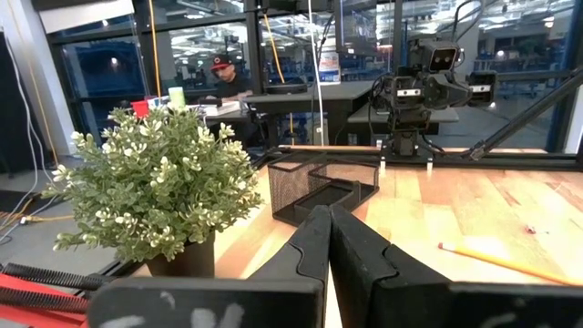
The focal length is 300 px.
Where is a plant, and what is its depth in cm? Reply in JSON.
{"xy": [149, 186], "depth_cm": 25.8}
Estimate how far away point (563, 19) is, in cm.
278.0
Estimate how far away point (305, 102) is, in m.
1.085
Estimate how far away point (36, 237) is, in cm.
206.4
